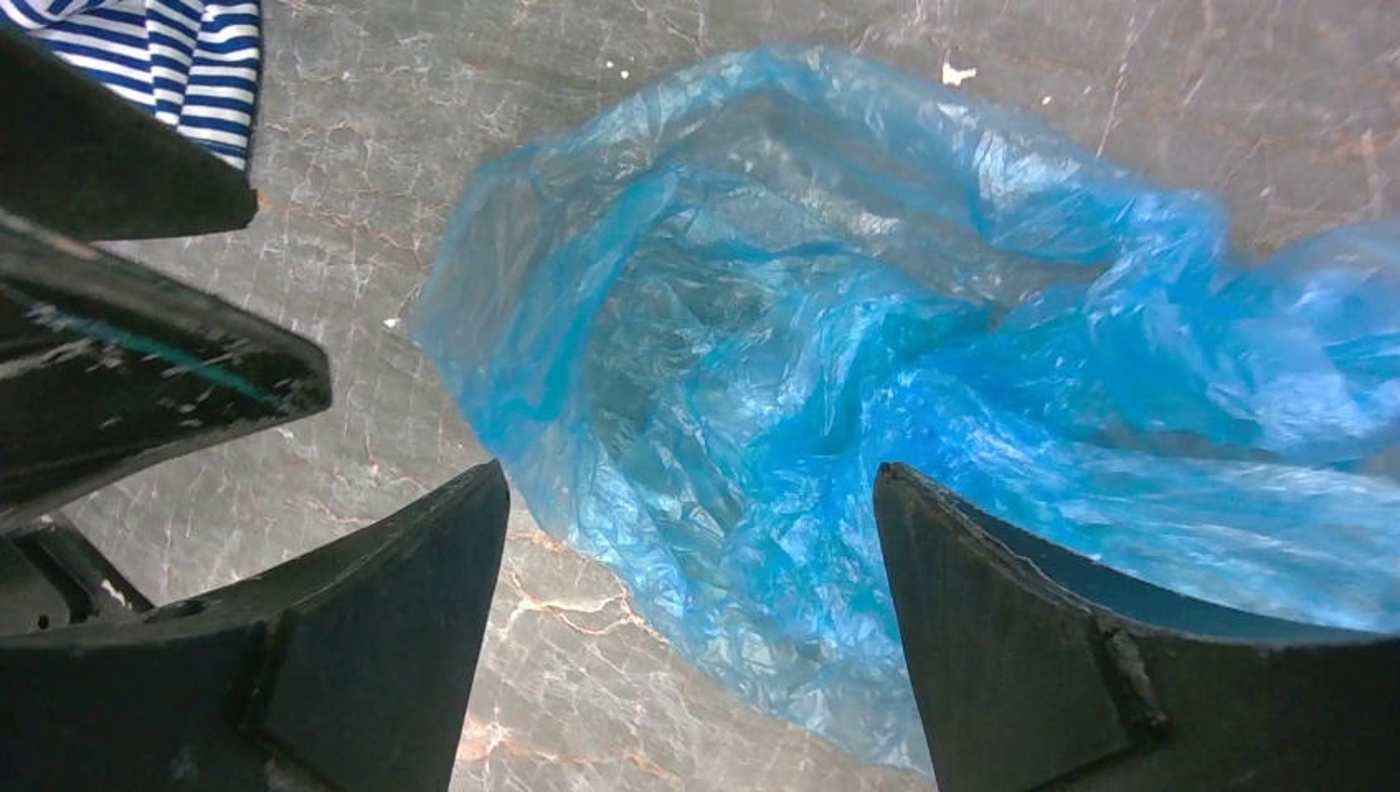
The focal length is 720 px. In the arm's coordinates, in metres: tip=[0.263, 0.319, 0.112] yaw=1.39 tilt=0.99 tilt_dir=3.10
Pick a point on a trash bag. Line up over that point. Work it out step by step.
Trash bag: at (804, 279)
Going straight down, the gripper lands at: (740, 473)
Error right in the image ≈ 0.020 m
Error up in the image ≈ 0.064 m
Image right, in the arm's axes = (cos(yaw), sin(yaw)) = (cos(1.39), sin(1.39)) = (0.180, 0.984)
Image up, in the arm's axes = (-sin(yaw), cos(yaw)) = (-0.984, 0.180)
Move = error right × image right + error up × image up = 0.020 × (0.180, 0.984) + 0.064 × (-0.984, 0.180) = (-0.059, 0.031) m
Goal = tip + move = (0.263, 0.319) + (-0.059, 0.031) = (0.204, 0.350) m
Length of the move = √((-0.059)² + 0.031²) = 0.067 m
Lined up before the move (within 0.02 m)? 0.067 ≥ 0.02, so no
